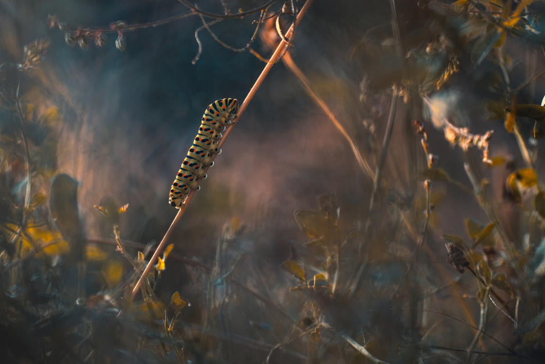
[request] Camera distance of the out-of-focus stem at <327, 112>? [centimetres]
[reply] 13.0
[request] I'd like the distance from the camera to the point at <449, 47>. [centimetres]
[reply] 10.7
[request] Which is closest to the camera between the point at <492, 34> and the point at <41, 129>?
[reply] point at <492, 34>
[request] Give the depth of the point at <456, 21> relative to the camera. [centimetres]
[reply] 10.4
[request] What distance separates the point at <449, 47> from the out-of-focus stem at <327, 112>? [centimetres]
[reply] 3.9
